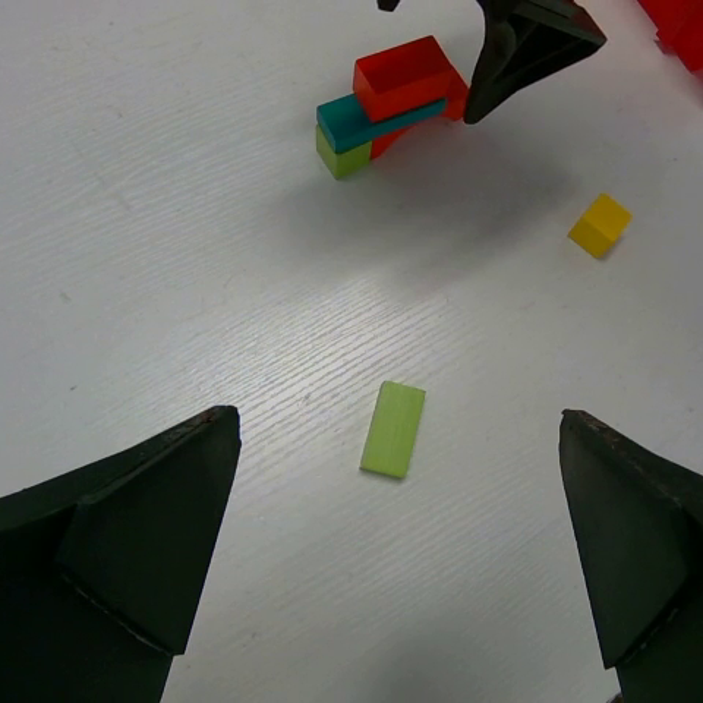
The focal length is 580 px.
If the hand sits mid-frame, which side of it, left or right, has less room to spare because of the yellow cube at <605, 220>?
right
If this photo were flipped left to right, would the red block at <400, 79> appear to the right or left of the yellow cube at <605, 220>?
right
